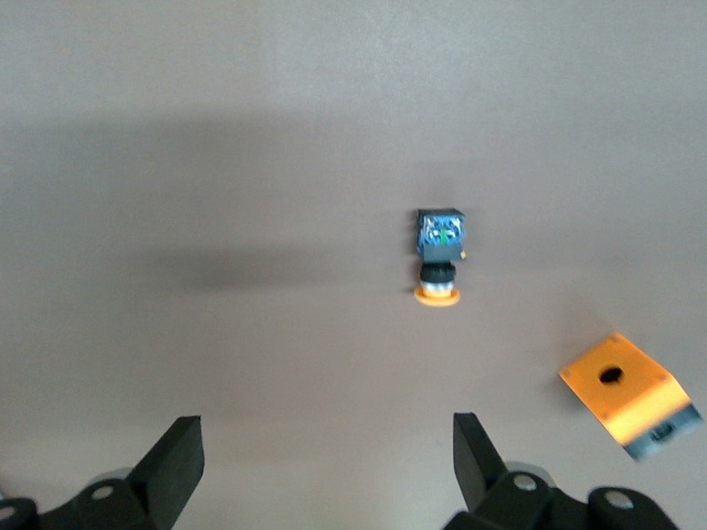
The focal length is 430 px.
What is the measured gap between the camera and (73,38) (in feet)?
0.96

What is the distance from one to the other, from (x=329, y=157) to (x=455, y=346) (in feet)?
0.71

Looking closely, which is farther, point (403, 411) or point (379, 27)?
point (403, 411)

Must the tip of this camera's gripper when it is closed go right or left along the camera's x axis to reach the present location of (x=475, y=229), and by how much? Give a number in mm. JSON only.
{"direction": "right", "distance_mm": 114}

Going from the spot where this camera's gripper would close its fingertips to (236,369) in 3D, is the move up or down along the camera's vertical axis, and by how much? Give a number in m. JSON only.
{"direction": "down", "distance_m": 0.037}

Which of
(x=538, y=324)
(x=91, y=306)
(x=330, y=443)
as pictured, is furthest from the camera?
(x=330, y=443)

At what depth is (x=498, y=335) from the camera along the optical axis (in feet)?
1.35

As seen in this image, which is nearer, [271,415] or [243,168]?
[243,168]

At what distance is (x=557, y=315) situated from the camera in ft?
1.35

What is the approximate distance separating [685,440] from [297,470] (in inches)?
17.45

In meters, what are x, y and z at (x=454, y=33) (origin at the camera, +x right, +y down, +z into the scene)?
(0.072, -0.171, 0.311)

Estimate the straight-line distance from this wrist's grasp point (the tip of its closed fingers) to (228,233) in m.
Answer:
0.23

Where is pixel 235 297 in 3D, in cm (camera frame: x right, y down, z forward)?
(-10.6, 2.7, 37.6)

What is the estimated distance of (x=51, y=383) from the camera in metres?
0.39

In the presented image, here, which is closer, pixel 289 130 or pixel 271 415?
pixel 289 130

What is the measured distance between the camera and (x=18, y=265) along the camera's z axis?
1.144 ft

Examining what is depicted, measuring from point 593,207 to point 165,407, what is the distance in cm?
43.8

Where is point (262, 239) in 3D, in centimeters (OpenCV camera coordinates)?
(-7.8, -2.3, 35.8)

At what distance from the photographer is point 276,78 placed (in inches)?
12.33

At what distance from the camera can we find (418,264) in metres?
0.38

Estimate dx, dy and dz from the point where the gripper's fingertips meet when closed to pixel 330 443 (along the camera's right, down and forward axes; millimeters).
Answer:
(-16, 125, 282)

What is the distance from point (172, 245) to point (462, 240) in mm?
238

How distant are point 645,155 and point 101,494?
42.6 centimetres

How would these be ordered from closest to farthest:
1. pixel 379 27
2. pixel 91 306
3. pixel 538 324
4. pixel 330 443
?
1. pixel 379 27
2. pixel 91 306
3. pixel 538 324
4. pixel 330 443

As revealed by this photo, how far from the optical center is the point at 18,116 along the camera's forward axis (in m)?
0.31

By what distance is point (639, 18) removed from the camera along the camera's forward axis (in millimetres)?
318

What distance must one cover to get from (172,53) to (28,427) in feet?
1.23
